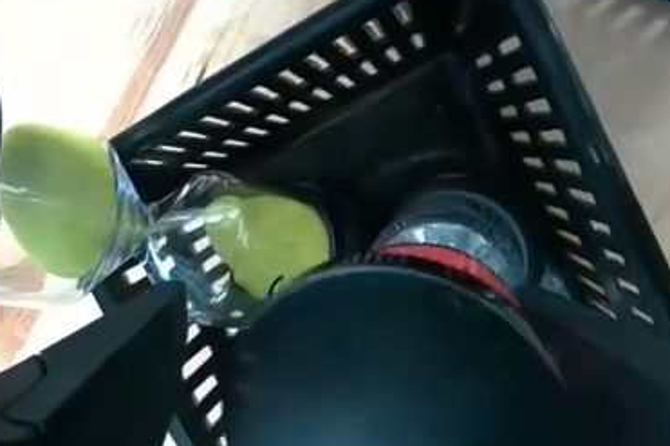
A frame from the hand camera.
To point straight at the green-sand hourglass at <60, 210>, the robot's hand shifts in its camera picture up.
To reach the green-sand hourglass at <60, 210>, the hand has to go left.
In camera coordinates, the green-sand hourglass at <60, 210> has a depth of 9.5 cm.
